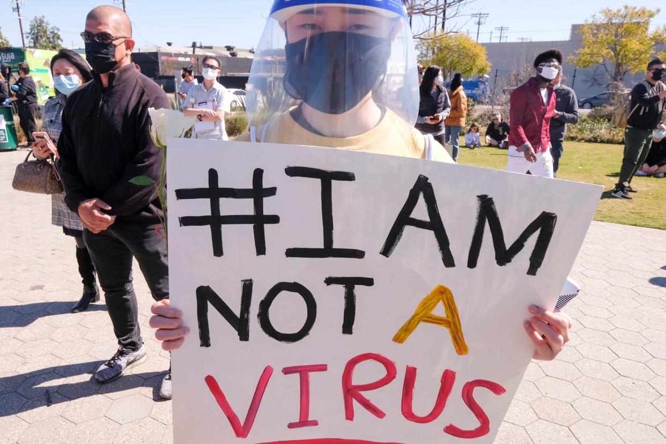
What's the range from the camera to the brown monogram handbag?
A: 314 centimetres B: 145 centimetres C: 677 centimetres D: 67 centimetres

A

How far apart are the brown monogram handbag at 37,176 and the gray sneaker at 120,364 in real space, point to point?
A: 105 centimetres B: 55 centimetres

A

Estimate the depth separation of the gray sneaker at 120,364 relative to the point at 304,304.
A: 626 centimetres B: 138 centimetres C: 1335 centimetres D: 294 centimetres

B

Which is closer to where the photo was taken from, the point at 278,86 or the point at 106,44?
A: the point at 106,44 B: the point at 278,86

B

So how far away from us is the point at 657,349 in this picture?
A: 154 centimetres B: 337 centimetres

B

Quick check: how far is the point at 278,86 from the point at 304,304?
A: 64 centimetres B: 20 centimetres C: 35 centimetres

A

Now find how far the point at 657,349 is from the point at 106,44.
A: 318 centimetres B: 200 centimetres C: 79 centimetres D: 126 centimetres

A

